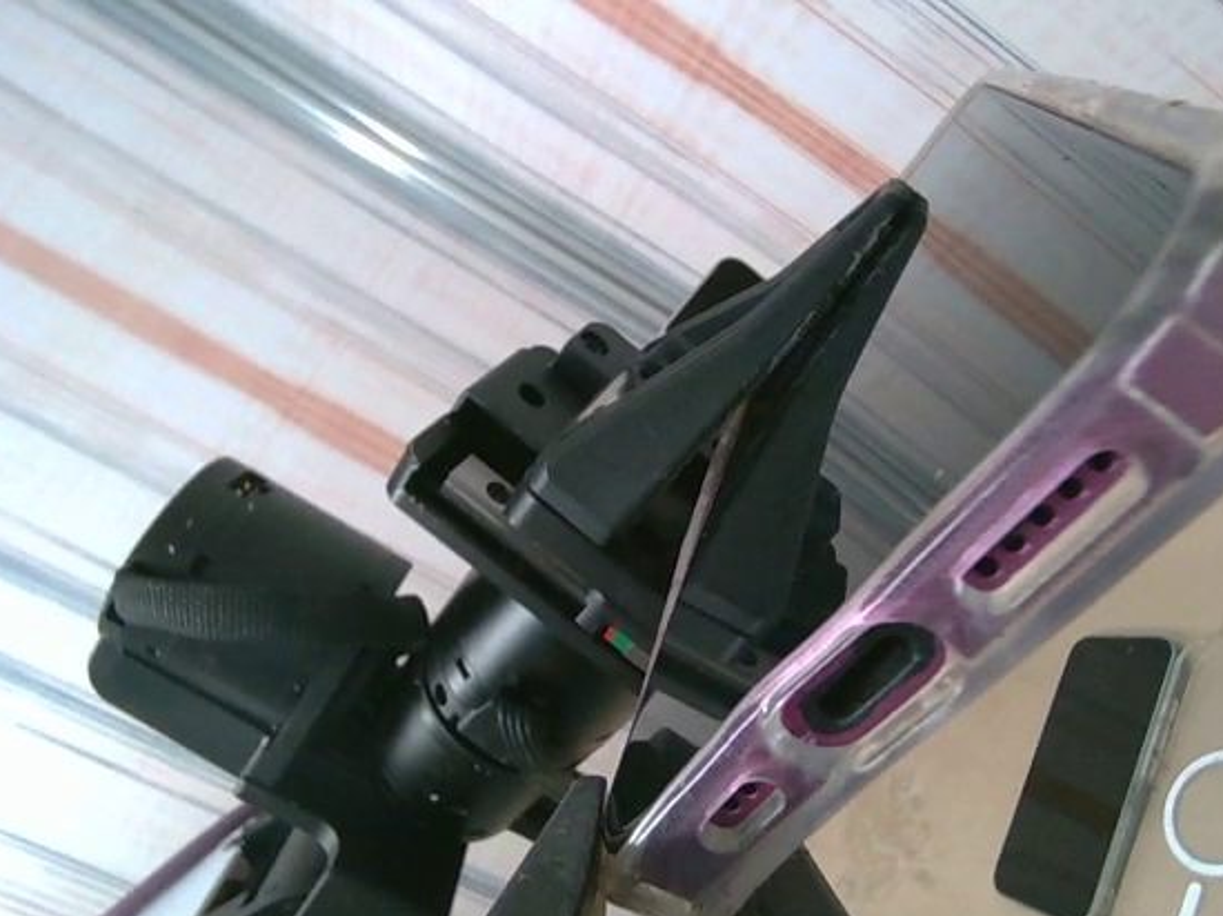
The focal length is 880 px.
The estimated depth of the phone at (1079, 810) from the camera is 42.7 cm.
